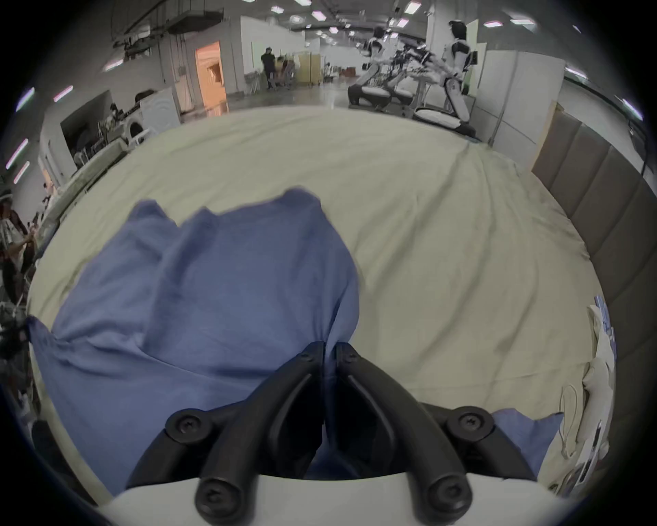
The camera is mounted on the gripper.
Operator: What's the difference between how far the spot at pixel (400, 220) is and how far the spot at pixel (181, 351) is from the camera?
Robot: About 9.2 centimeters.
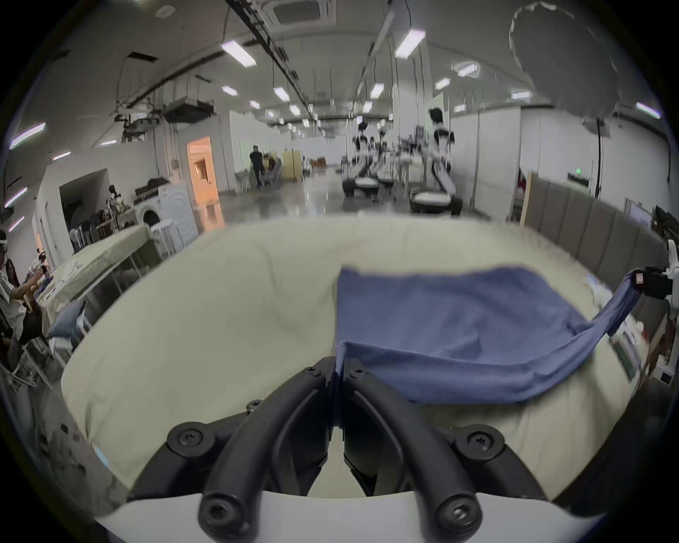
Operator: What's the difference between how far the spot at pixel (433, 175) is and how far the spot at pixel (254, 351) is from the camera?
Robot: About 203.8 centimeters.
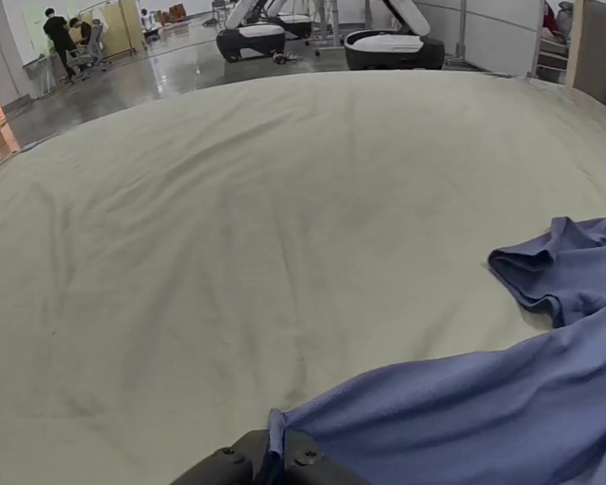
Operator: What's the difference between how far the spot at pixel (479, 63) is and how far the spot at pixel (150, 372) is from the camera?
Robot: About 248.5 centimeters.
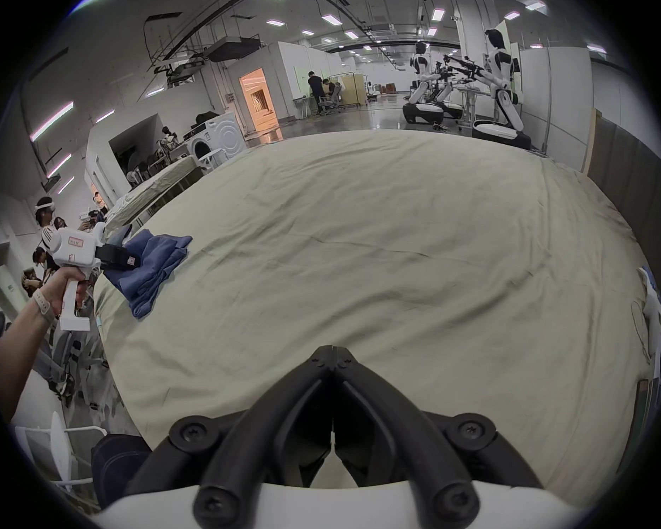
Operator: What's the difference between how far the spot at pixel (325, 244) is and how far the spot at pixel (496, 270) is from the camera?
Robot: About 8.8 centimeters.
